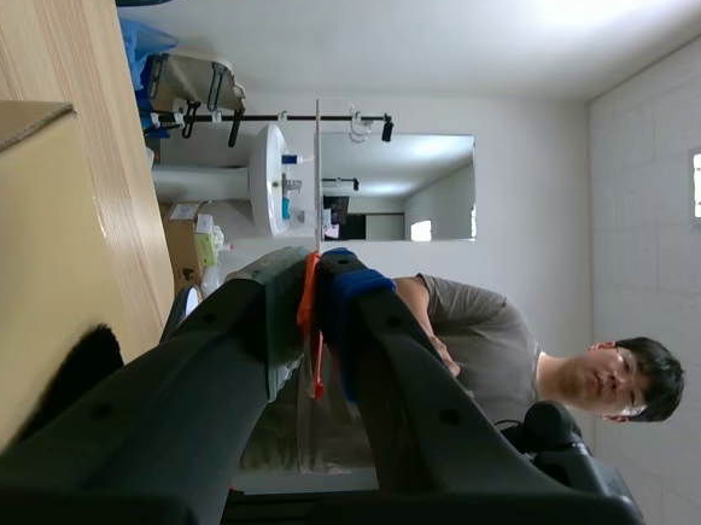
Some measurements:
Range to the point at column 650, row 273 in feet? Digits only.
=> 7.0
distance from the point at column 351, row 278 to the point at column 52, row 357 in feet? Digits only.
=> 0.4
What's the additional depth of the point at column 395, row 269 compared with the point at column 64, row 333 in feet? Digits only.
=> 7.8
How far off is the point at column 351, row 278 from whoever took this picture in feet? Digits only.
=> 0.3
What's the length of the vector from the point at column 64, row 333 to the point at column 654, row 101 in feet? Digits only.
=> 8.2
Determine whether the point at column 580, row 50 or the point at column 52, row 357 is closer to the camera.
=> point at column 52, row 357
